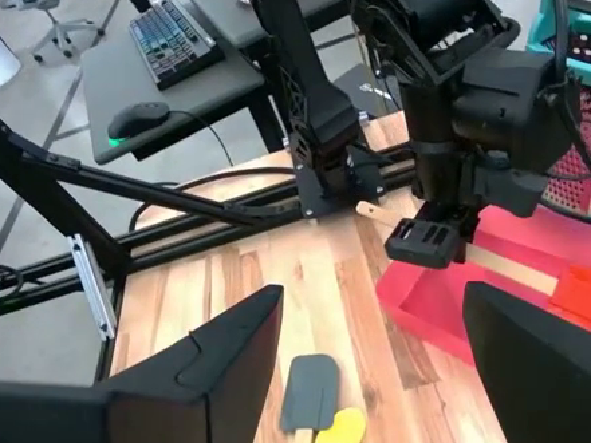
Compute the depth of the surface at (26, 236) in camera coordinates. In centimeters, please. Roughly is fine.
243

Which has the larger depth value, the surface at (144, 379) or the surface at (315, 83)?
surface at (315, 83)

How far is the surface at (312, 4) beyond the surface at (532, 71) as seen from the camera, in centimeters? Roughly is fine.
58

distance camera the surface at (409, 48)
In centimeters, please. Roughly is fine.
28

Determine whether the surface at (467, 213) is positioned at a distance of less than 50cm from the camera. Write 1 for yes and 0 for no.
1

